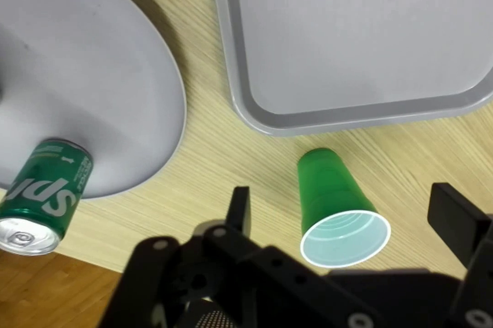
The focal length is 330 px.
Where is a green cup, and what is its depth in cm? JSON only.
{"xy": [346, 230], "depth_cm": 36.2}
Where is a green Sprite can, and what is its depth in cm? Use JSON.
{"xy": [31, 215], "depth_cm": 28.2}
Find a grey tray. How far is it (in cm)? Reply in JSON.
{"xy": [340, 64], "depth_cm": 33.7}
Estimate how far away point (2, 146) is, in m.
0.346
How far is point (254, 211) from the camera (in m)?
0.458
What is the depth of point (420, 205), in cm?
49.4
